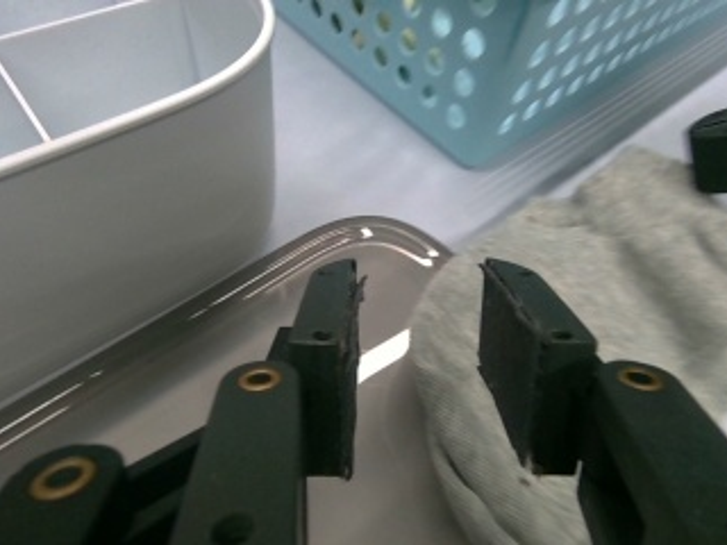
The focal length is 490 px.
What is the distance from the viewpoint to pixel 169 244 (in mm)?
131

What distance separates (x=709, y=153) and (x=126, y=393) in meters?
0.203

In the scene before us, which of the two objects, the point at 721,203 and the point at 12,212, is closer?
the point at 12,212

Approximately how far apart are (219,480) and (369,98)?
203 millimetres

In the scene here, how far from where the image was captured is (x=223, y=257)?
0.155 metres

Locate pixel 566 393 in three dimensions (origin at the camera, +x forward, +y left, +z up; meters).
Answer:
(0.073, -0.030, -0.018)

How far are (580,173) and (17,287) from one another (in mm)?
203

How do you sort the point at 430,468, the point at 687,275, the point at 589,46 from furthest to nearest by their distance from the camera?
the point at 589,46, the point at 687,275, the point at 430,468

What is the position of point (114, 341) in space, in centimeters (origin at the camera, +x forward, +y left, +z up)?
(14.7, 7.4, -2.1)

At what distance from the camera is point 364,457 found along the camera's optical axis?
0.456ft

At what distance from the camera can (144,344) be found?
0.491ft

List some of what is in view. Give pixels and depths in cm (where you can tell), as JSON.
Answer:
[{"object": "grey sock", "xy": [616, 296], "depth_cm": 16.7}, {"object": "clear tray", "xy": [230, 316]}, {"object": "white divided organizer", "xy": [60, 180], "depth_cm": 9.5}, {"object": "blue perforated basket", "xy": [523, 69], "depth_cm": 16.5}]

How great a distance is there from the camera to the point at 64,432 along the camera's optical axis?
136 mm

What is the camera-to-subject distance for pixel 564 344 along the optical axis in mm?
70

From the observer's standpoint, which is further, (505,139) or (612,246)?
(505,139)

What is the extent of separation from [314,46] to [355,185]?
0.311 ft

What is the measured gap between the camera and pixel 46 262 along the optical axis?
10.8 cm

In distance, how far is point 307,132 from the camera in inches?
8.30
